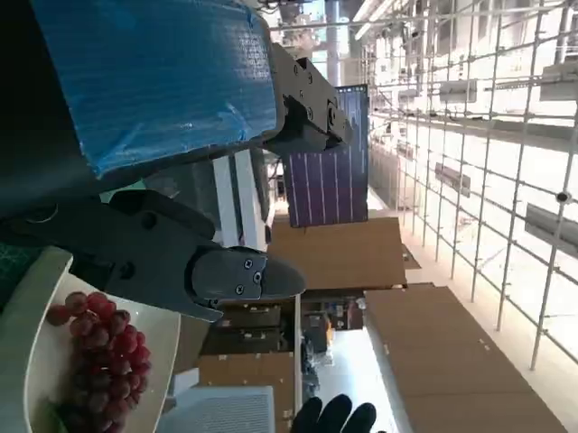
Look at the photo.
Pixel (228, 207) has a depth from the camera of one hundred thirty-one centimetres.
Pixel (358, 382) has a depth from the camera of two hundred eighty-five centimetres.
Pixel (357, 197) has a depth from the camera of one hundred forty-seven centimetres.
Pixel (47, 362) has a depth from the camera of twenty-nine centimetres.
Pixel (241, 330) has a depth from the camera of two hundred seventy-six centimetres.
